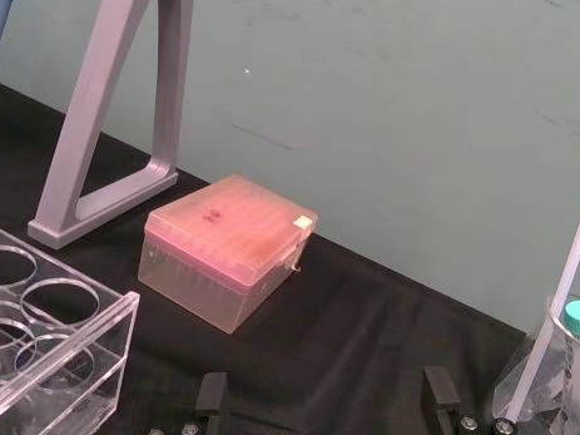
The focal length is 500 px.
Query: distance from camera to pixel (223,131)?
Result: approximately 80.1 centimetres
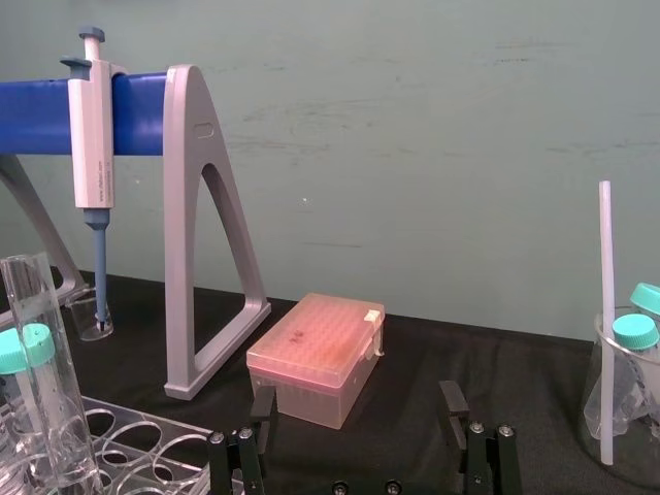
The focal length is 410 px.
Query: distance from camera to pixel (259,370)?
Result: approximately 32.8 centimetres
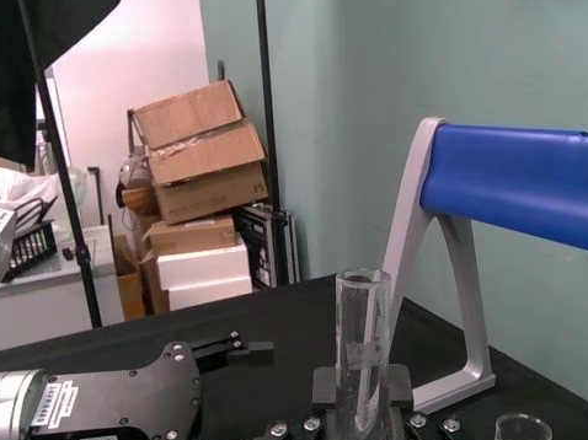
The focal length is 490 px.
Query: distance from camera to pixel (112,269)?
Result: approximately 121.6 centimetres
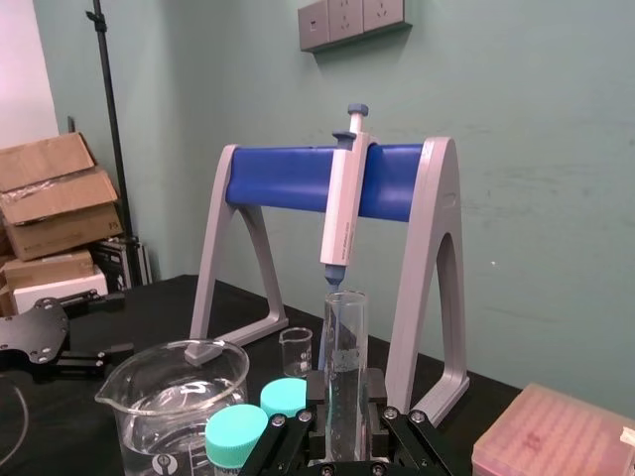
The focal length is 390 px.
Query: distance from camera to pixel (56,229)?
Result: approximately 162.3 centimetres
